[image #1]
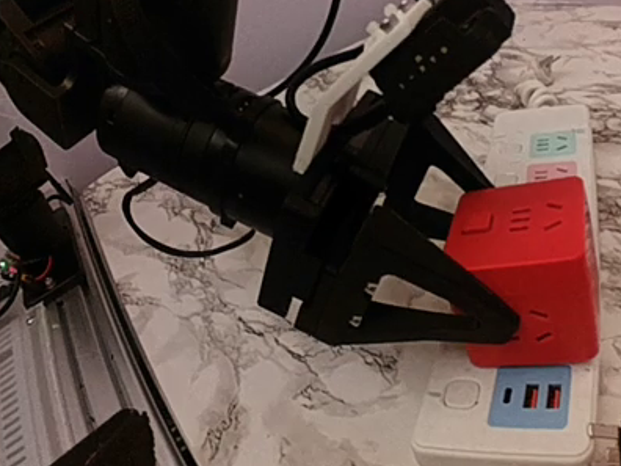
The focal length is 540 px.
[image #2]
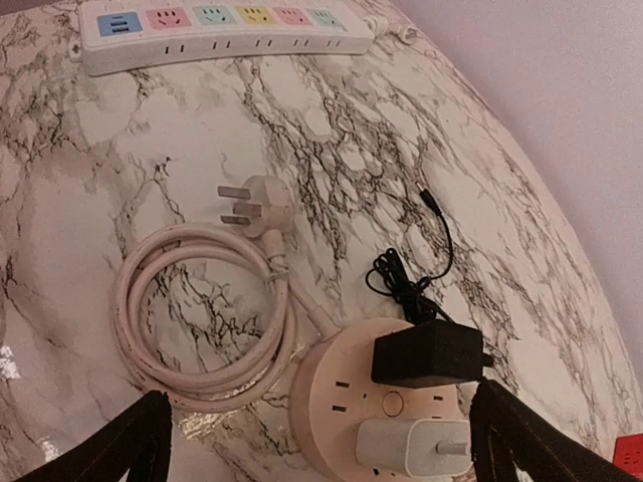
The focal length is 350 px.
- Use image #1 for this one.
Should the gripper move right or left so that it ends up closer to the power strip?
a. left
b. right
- b. right
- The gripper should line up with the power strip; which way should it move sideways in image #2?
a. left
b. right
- a. left
